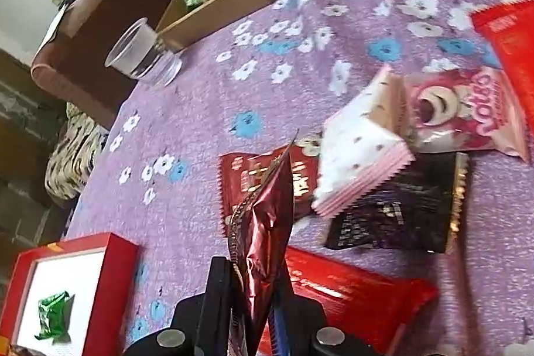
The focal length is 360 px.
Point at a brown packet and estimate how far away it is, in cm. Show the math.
Position in the image: (260, 228)
Opposite edges: (229, 256), (283, 268)
Apparent span = √((283 - 229)² + (268 - 256)²) = 55 px
True span ≈ 1.6 cm
Depth = focal length · true span / apparent span = 360 · 1.6 / 55 = 10.5 cm
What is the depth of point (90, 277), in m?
0.321
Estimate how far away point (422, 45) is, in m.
0.179
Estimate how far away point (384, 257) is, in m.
0.149
